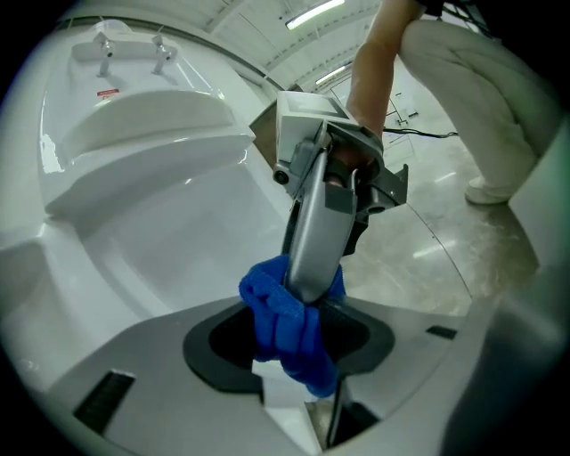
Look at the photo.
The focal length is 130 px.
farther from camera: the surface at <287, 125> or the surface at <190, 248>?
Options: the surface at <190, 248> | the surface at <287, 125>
the surface at <190, 248>
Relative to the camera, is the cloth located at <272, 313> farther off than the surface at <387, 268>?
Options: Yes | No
No
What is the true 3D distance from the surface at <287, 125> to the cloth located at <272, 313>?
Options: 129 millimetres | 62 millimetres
129 millimetres
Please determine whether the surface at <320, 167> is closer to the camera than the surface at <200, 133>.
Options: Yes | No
Yes
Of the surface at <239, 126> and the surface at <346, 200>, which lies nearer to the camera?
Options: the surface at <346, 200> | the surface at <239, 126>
the surface at <346, 200>
